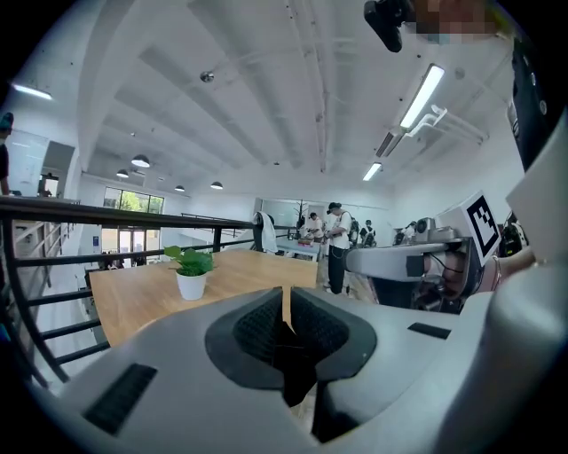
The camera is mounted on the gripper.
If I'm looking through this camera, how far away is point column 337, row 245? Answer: 210.9cm
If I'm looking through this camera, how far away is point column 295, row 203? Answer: 574.9cm
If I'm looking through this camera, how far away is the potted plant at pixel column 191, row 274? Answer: 36.9cm
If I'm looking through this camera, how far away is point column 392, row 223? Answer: 441.8cm
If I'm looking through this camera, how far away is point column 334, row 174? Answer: 516.6cm
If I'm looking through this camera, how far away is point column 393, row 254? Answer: 10.3cm
